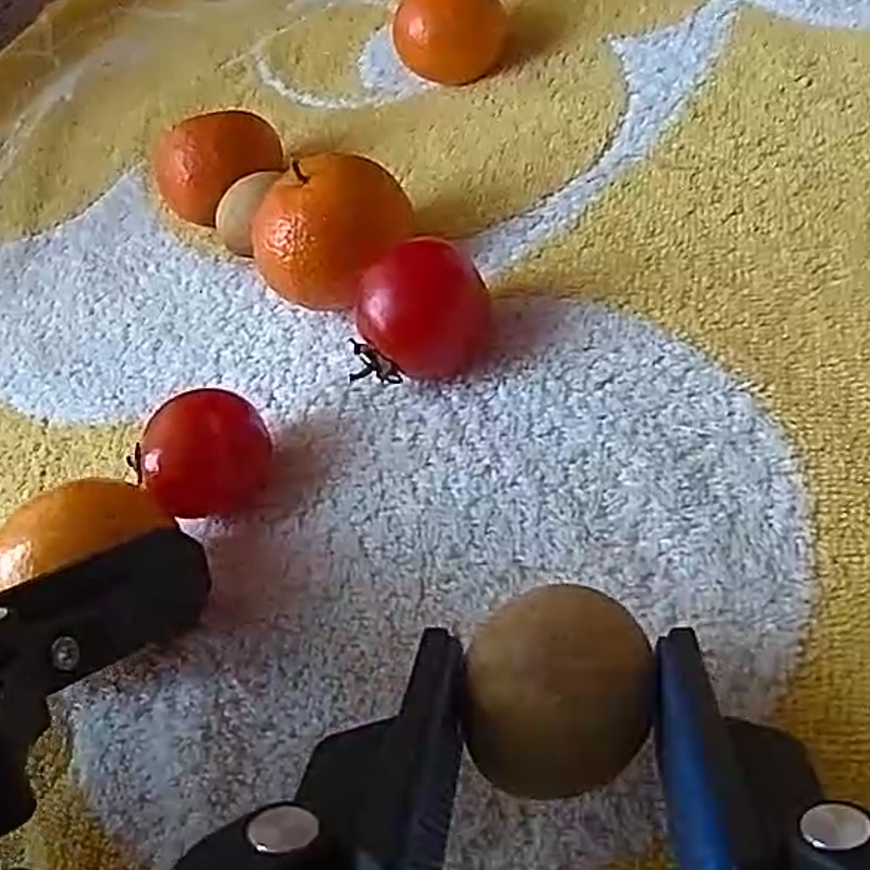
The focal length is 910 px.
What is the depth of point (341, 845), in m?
0.079
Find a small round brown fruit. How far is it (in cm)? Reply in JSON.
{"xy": [560, 709], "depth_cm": 10.8}
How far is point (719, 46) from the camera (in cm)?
25.9
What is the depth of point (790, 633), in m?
0.139
